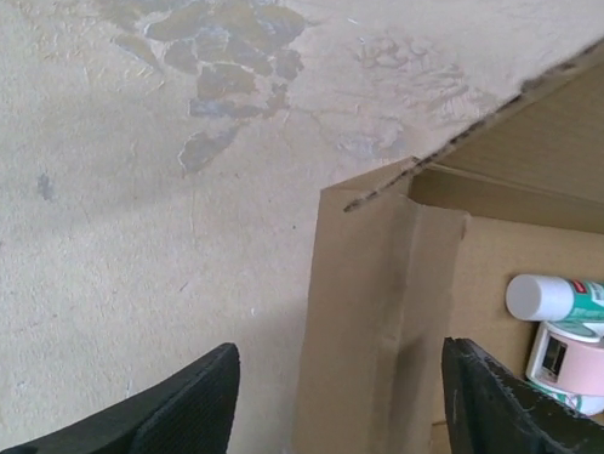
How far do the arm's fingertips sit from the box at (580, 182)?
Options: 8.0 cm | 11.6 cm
8.0 cm

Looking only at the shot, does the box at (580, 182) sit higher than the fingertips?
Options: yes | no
yes

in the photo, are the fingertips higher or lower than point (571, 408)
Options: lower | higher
higher

